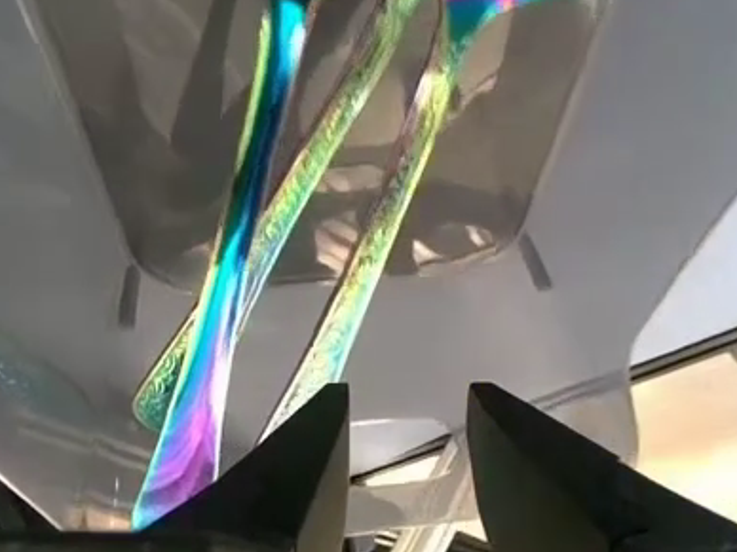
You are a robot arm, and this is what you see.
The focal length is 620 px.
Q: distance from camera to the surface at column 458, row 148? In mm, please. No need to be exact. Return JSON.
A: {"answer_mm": 172}
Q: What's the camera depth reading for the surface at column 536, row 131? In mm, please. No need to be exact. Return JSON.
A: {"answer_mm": 171}
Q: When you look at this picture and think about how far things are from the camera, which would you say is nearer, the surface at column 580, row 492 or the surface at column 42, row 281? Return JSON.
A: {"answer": "surface at column 580, row 492"}
